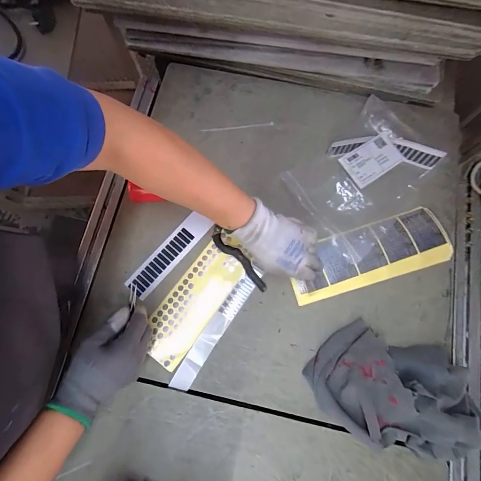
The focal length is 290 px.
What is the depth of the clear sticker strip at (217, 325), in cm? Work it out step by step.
Edge pixels: (248, 278), (175, 389)
True size ≈ 21.8 cm
Size in pixels = √((248 - 175)² + (389 - 278)²) = 133 px
Distance from the camera = focal length × true size / size in pixels = 290 × 21.8 / 133 = 47.5 cm
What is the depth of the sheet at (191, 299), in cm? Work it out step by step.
Edge pixels: (229, 255), (151, 357)
True size ≈ 21.4 cm
Size in pixels = √((229 - 151)² + (357 - 255)²) = 128 px
Distance from the camera = focal length × true size / size in pixels = 290 × 21.4 / 128 = 48.5 cm
